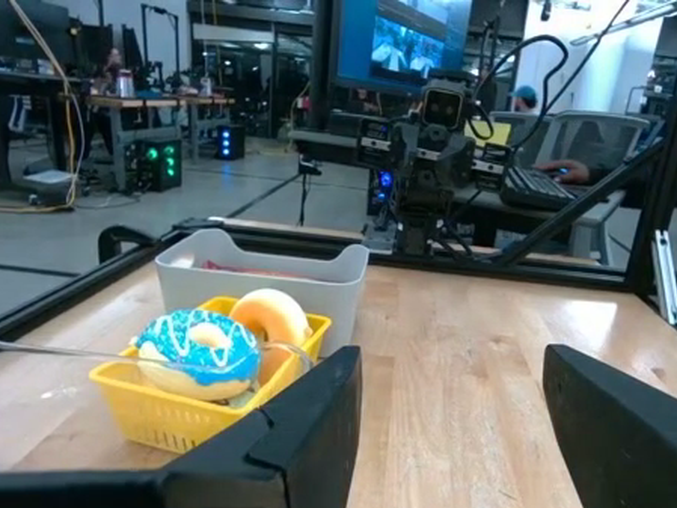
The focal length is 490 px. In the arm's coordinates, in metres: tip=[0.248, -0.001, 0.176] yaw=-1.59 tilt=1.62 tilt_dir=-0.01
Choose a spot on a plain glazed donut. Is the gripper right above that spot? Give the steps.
Plain glazed donut: pixel (270, 315)
Going straight down, the gripper lands: below the picture
Gap right in the picture ≈ -0.111 m
Gap up in the picture ≈ 0.268 m
Picture right, in the arm's axes = (cos(yaw), sin(yaw)) = (cos(-1.59), sin(-1.59)) = (-0.019, -1.000)
Picture up, in the arm's axes = (-sin(yaw), cos(yaw)) = (1.000, -0.019)
Move = gap right * picture right + gap up * picture up = -0.111 * (-0.019, -1.000) + 0.268 * (1.000, -0.019) = (0.270, 0.106) m
New position = tip + move = (0.248, -0.001) + (0.270, 0.106) = (0.518, 0.105) m
Length of the move = sqrt(0.270^2 + 0.106^2) = 0.290 m
Lined up (within 0.02 m)? 0.290 >= 0.02, so no
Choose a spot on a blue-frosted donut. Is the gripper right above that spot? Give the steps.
Blue-frosted donut: pixel (199, 350)
Going straight down, the gripper lands: below the picture
Gap right in the picture ≈ -0.141 m
Gap up in the picture ≈ 0.199 m
Picture right, in the arm's axes = (cos(yaw), sin(yaw)) = (cos(-1.59), sin(-1.59)) = (-0.019, -1.000)
Picture up, in the arm's axes = (-sin(yaw), cos(yaw)) = (1.000, -0.019)
Move = gap right * picture right + gap up * picture up = -0.141 * (-0.019, -1.000) + 0.199 * (1.000, -0.019) = (0.202, 0.137) m
New position = tip + move = (0.248, -0.001) + (0.202, 0.137) = (0.450, 0.136) m
Length of the move = sqrt(0.202^2 + 0.137^2) = 0.244 m
Lined up (within 0.02 m)? 0.244 >= 0.02, so no
